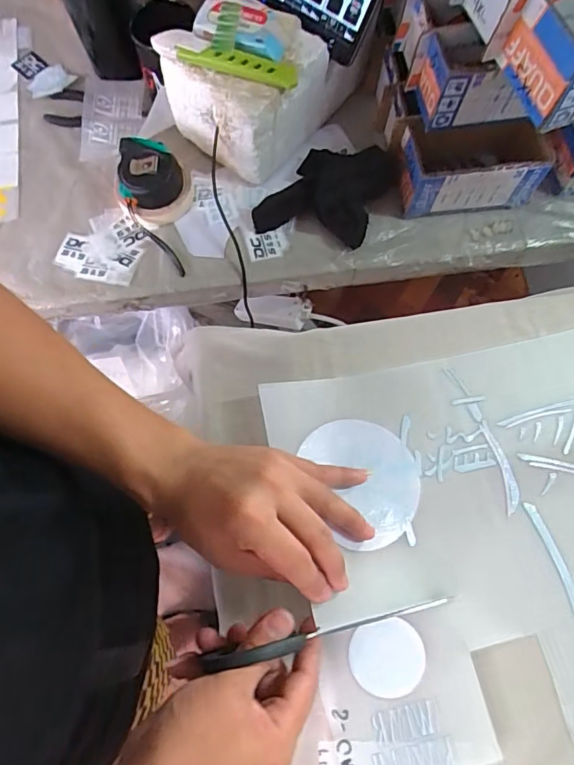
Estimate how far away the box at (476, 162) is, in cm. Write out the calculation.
Endpoints: (401, 167), (551, 167)
Real span ≈ 17.8 cm
Apparent span = 551 - 401 = 150 px
Focal length ≈ 490 px
Depth = focal length * real span / apparent span = 490 * 17.8 / 150 = 58.1 cm
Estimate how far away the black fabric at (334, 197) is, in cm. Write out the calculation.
Endpoints: (256, 233), (397, 156)
Real span ≈ 19.3 cm
Apparent span = sqrt((397 - 256)^2 + (233 - 156)^2) = 161 px
Depth = focal length * real span / apparent span = 490 * 19.3 / 161 = 58.7 cm
